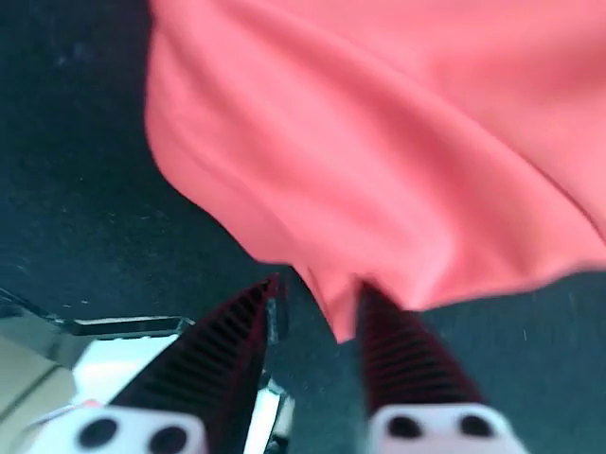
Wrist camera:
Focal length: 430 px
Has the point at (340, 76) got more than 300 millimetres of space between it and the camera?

Nope

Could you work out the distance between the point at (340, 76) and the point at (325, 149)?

Close to 2.0 centimetres.

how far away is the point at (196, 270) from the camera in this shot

It's 17.6 centimetres away.

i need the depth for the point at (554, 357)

That's 16.8 centimetres.

